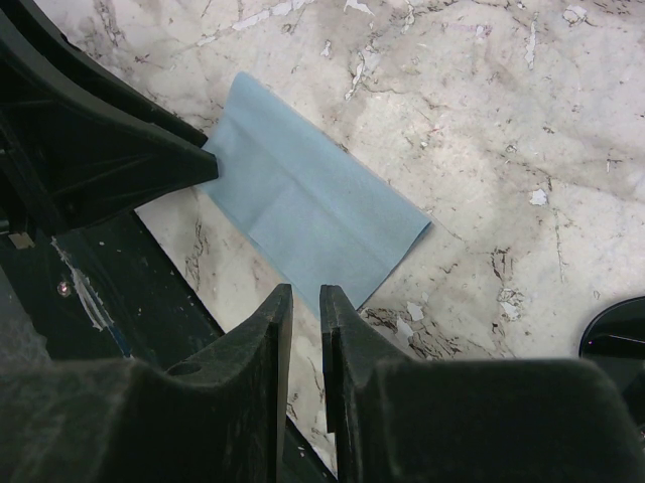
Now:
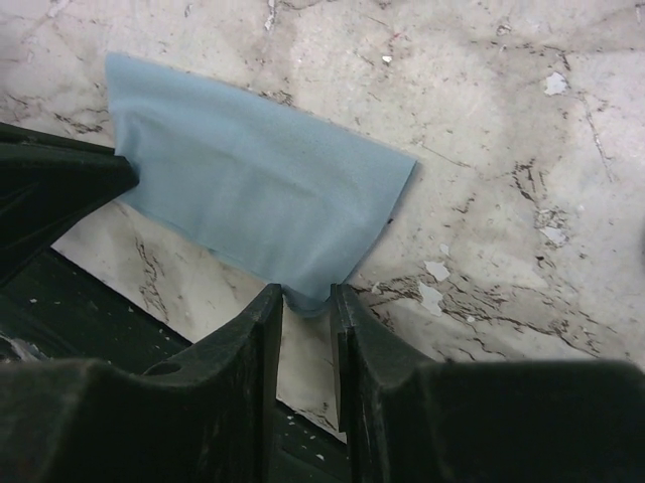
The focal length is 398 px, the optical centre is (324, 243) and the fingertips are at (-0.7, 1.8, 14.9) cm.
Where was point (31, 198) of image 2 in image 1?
[141, 165]
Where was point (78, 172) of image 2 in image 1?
[180, 155]
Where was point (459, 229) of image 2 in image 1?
[440, 285]
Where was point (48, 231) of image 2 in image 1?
[141, 192]
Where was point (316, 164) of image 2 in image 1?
[353, 204]
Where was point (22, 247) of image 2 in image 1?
[117, 202]
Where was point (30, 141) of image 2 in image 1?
[156, 123]
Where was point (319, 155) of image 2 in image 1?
[361, 198]
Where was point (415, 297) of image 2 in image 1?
[392, 328]
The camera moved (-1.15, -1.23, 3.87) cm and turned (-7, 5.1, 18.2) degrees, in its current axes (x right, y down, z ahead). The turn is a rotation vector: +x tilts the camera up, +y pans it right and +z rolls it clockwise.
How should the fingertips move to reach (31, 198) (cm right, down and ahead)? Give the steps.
In image 1: (141, 165)
Lens distortion: small
Corrected for the turn = (141, 165) rotated by (7, -5.1, -18.2) degrees = (67, 181)
Parallax in x = 67 - 31 = 36 px
Pixels from centre = 67 - 324 = -257 px
Depth = (focal length × move right - pixels from centre × move ahead) / parallax = (398 × (-1.15) - (-257) × 3.87) / 36 = (-457.7 - (-994.59)) / 36 = 536.89 / 36 = 14.9 cm
Right of the camera = (x - centre x) × depth / focal length = (31 - 324) × 14.9 / 398 = -11.0 cm
Down from the camera = (y - centre y) × depth / focal length = (198 - 243) × 14.9 / 398 = -1.7 cm
Offset = (right, down, depth) - fingertips = (-11.0, -1.7, 14.9) - (-0.7, 1.8, 14.9) = (-10.3, -3.5, 0.0) cm
If I closed now, would that point be between the fingertips? no
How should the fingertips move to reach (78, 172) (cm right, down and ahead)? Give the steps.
In image 1: (180, 155)
Lens distortion: small
Corrected for the turn = (180, 155) rotated by (7, -5.1, -18.2) degrees = (104, 158)
Parallax in x = 104 - 78 = 26 px
Pixels from centre = 104 - 324 = -220 px
Depth = (focal length × move right - pixels from centre × move ahead) / parallax = (398 × (-1.15) - (-220) × 3.87) / 26 = (-457.7 - (-851.4)) / 26 = 393.7 / 26 = 15.1 cm
Right of the camera ≈ -9.5 cm
Down from the camera ≈ -2.7 cm
Offset = (right, down, depth) - fingertips = (-9.5, -2.7, 15.1) - (-0.7, 1.8, 14.9) = (-8.8, -4.5, 0.2) cm
If I closed now, would that point be between the fingertips? no
